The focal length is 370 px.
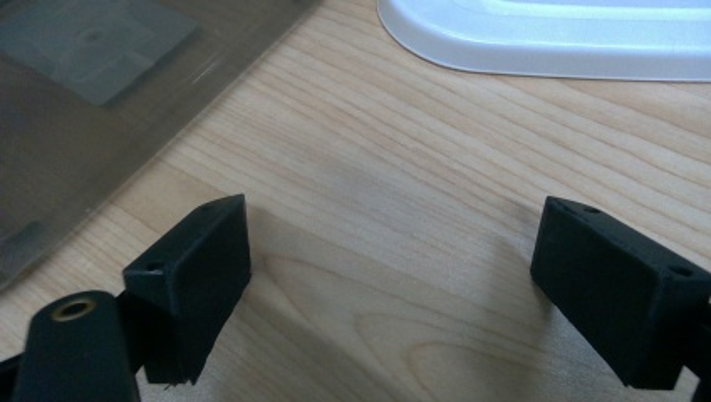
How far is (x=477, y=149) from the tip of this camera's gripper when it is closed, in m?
0.04

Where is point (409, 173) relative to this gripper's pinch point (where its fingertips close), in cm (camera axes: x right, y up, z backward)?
(0.9, 1.5, -0.4)

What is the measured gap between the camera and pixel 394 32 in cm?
14.4

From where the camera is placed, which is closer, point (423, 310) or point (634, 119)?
point (423, 310)

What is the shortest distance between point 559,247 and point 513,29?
9.2cm

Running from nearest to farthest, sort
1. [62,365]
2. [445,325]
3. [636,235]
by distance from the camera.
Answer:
[62,365] < [636,235] < [445,325]

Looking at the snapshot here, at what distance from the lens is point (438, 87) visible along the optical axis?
13.3cm

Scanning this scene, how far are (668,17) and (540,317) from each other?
0.434ft

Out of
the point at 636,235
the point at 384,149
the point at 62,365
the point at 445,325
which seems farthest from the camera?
the point at 384,149

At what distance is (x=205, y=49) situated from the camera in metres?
0.14

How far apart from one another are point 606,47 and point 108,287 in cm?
17.9

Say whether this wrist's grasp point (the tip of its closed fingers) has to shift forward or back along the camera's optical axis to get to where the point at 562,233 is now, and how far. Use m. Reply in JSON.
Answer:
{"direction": "back", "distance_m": 0.034}

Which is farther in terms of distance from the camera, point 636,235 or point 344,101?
point 344,101

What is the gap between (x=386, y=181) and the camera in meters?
0.11

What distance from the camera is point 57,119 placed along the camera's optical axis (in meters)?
0.13

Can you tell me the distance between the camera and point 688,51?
12.9cm

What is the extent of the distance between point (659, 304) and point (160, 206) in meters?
0.12

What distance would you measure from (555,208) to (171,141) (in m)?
0.12

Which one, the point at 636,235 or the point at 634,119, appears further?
the point at 634,119

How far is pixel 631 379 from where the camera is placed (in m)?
0.06

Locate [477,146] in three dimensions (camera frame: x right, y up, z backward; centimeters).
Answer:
(4.0, 1.8, -12.1)

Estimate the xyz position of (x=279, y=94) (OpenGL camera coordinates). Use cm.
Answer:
(-2.7, 3.8, -13.2)

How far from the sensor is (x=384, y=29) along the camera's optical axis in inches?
5.85

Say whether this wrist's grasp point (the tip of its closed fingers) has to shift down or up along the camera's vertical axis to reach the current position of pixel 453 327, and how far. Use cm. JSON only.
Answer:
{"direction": "down", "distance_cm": 2.6}

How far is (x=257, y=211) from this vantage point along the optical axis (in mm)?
110

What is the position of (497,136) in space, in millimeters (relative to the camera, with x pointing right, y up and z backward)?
(48, 22, -123)

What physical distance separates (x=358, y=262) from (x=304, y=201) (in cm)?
2.5
